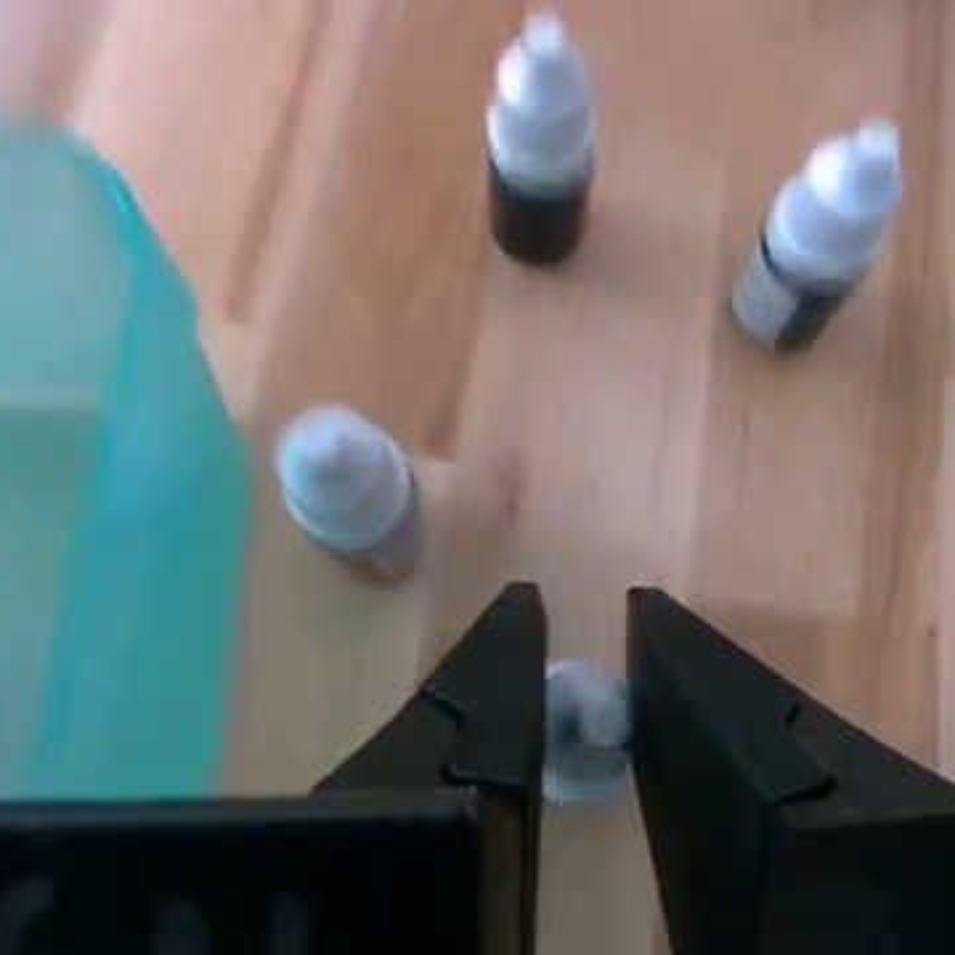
(1) Measured only along the gripper's pointing direction, how far away from the fingertips is the white-capped bottle at [346, 476]? Answer in cm.
Solution: 0.7
(2) left or right of the gripper, the white-capped bottle at [346, 476]?
Solution: left
